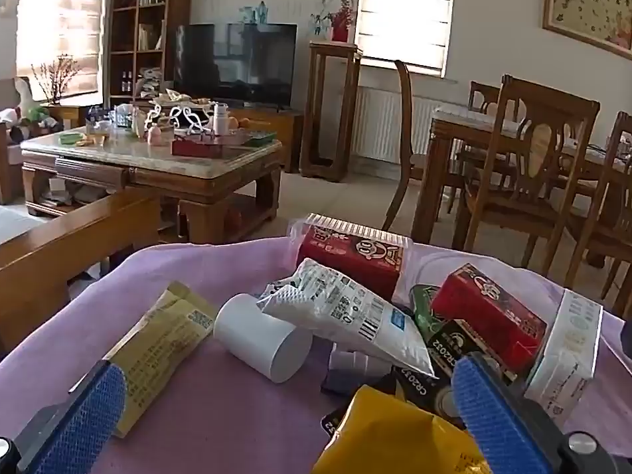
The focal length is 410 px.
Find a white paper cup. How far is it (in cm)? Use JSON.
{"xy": [262, 346], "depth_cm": 22.6}
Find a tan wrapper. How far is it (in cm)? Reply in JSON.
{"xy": [159, 349], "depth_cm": 21.5}
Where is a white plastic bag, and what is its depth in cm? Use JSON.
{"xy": [352, 316], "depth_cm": 21.8}
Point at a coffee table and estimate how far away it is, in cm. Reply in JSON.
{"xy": [153, 163], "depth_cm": 170.4}
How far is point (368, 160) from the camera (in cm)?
342.6
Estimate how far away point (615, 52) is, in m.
2.308
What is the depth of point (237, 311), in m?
0.240
